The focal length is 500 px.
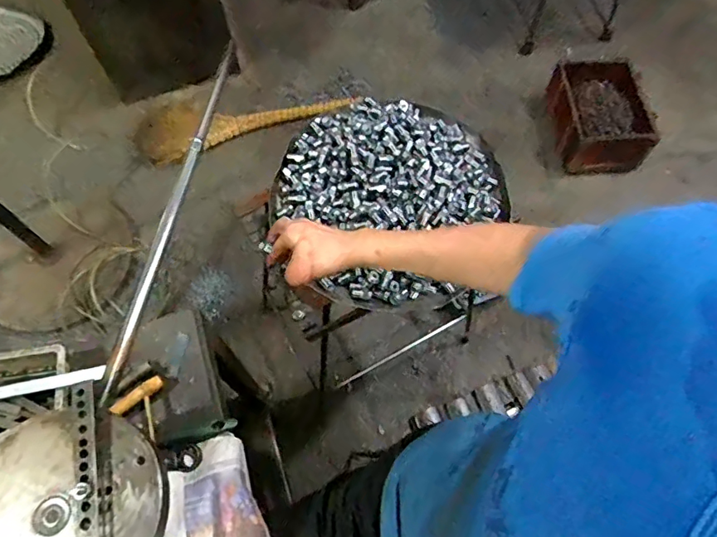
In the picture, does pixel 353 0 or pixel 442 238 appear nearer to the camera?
pixel 442 238

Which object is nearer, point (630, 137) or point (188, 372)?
point (188, 372)

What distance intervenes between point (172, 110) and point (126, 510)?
1.615m

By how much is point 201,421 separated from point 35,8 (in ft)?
7.126

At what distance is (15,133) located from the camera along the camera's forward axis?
1.761 metres

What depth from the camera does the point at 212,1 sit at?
5.375 ft

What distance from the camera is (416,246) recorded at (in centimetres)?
52.2

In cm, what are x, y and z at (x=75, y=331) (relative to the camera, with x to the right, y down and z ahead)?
(-80.4, 17.8, 141.7)

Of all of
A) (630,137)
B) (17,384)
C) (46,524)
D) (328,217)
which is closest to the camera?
(46,524)

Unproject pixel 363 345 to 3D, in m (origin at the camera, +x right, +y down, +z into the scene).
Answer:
(0.013, 0.220, 1.408)

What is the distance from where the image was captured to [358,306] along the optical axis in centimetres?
73.0

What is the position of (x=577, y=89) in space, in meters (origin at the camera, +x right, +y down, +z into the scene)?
(0.716, -0.583, 1.624)

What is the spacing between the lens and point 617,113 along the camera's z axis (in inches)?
62.98

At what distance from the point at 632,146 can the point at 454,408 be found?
4.235 ft

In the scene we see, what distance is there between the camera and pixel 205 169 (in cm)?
167.8

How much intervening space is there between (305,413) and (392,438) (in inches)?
9.27

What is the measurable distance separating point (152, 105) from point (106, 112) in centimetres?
17.9

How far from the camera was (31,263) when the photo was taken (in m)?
1.491

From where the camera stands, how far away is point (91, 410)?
0.484 meters

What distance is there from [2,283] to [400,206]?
4.305ft

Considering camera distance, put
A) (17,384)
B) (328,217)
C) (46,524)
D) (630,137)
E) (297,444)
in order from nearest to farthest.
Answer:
(46,524)
(17,384)
(328,217)
(297,444)
(630,137)

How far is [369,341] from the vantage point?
55.51 inches

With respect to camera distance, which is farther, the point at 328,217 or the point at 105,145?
the point at 105,145
